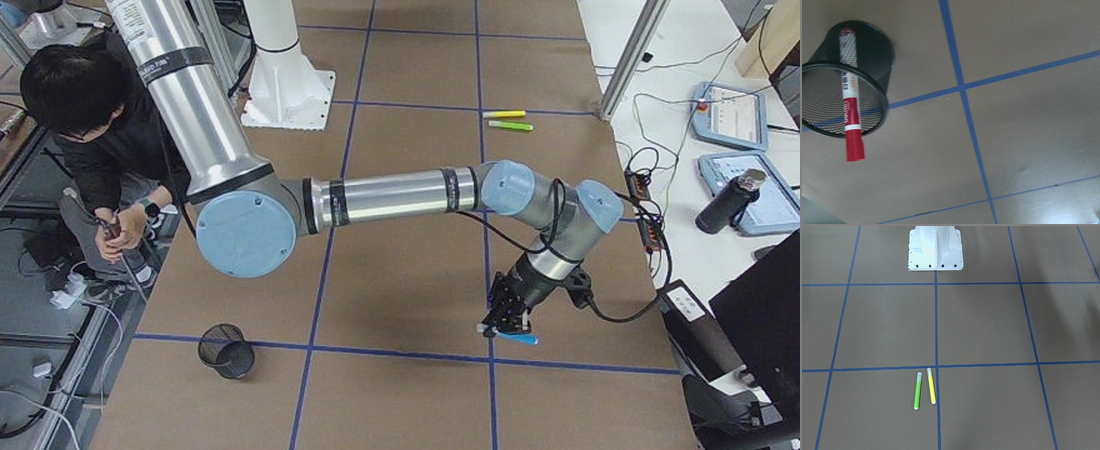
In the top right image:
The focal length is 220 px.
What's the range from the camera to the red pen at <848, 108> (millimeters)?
around 215 mm
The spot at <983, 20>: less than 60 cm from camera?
yes
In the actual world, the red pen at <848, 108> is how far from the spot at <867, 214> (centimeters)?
around 47 cm
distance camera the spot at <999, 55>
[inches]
around 12 in
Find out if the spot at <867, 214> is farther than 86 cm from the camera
no
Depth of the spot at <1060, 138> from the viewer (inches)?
around 17 in
